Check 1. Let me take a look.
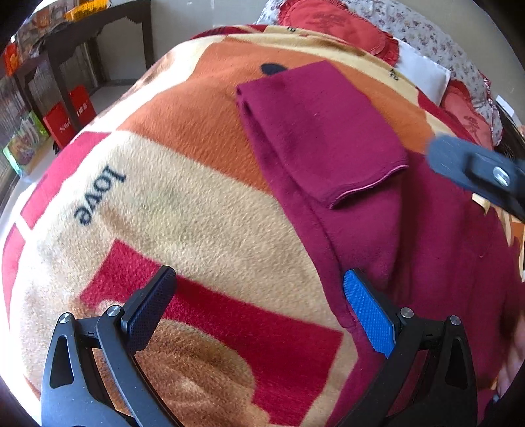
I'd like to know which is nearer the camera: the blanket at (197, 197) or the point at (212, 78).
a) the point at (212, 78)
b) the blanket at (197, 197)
b)
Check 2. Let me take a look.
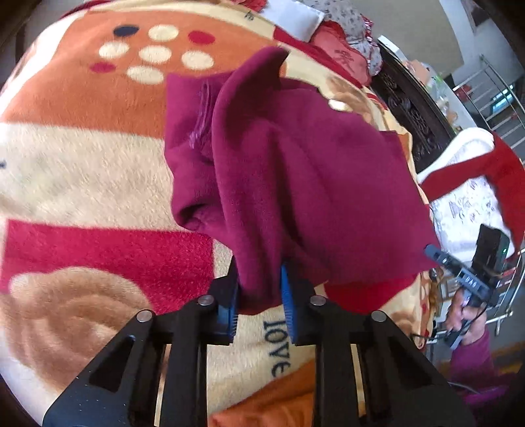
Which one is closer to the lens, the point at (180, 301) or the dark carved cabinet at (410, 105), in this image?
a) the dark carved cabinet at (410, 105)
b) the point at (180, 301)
b)
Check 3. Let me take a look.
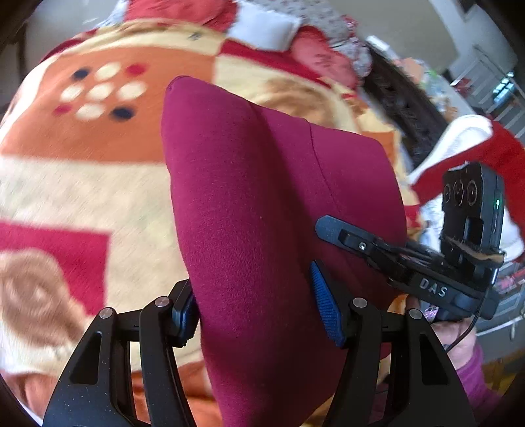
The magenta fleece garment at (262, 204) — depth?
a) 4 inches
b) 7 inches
a)
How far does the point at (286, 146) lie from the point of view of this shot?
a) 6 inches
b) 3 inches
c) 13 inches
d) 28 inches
a)
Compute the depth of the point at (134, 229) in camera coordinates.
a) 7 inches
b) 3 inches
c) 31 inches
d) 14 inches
a)
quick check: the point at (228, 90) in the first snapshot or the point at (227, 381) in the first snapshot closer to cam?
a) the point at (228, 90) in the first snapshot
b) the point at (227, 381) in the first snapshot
b)
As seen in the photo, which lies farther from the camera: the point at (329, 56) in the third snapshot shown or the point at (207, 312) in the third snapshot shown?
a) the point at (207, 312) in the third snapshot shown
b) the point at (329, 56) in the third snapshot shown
b)
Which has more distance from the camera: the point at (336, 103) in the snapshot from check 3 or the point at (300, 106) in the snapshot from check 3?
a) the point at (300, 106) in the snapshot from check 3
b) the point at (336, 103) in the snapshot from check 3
b)
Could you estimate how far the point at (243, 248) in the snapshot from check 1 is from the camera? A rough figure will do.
5 inches
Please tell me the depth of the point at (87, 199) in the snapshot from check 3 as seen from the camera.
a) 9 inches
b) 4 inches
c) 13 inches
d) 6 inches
d)
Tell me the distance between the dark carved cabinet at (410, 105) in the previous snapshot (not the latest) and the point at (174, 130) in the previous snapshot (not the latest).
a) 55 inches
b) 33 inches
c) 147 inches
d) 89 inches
a)
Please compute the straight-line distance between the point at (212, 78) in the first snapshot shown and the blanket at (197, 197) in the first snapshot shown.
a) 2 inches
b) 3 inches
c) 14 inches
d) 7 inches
d)
